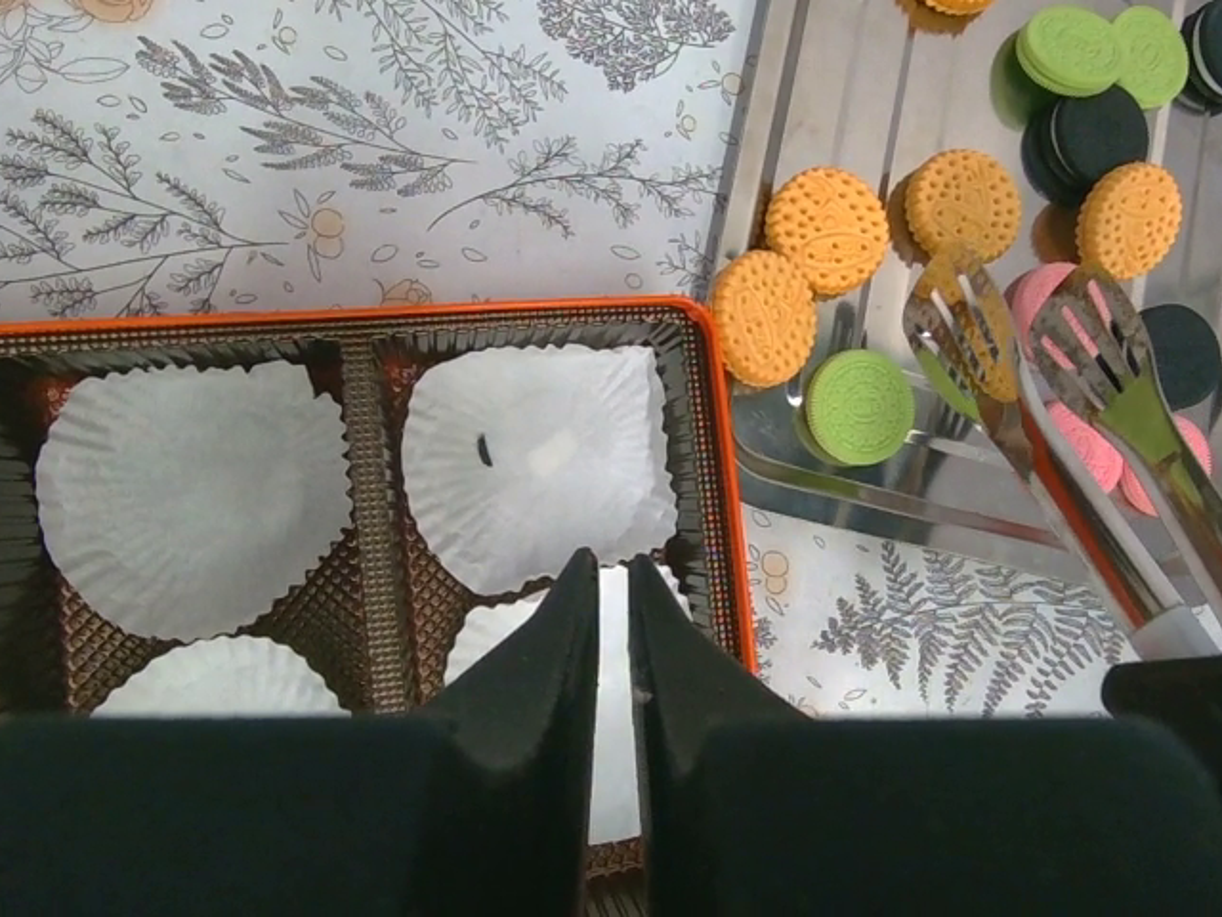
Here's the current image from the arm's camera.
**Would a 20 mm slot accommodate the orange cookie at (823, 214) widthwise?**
no

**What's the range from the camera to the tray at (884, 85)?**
33.6 cm

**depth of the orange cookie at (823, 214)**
31.3 cm

